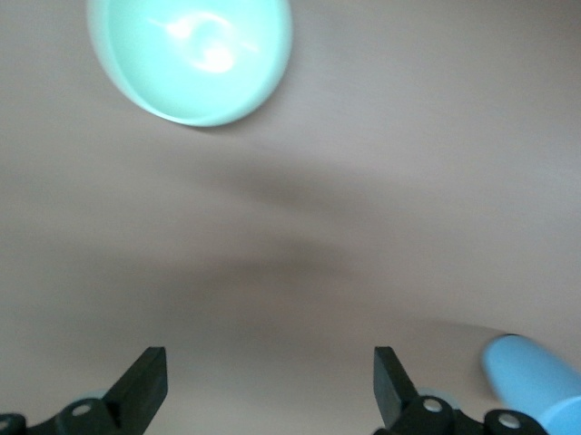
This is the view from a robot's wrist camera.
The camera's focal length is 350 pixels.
Let me know the depth of point <367, 276>. Use mm. Number only.
359
Let me know the depth of point <461, 407>. Use mm. Number only.
403
Let me know the depth of point <282, 212>. Use mm. Number only.
340
Let me know the depth of point <347, 52>. Use mm. Number only.
300
Let me know the depth of point <37, 144>. Use mm. Number only.
322
Let me know the depth of point <67, 99>. Use mm. Number only.
312
depth of point <236, 421>
Use mm. Number only.
407
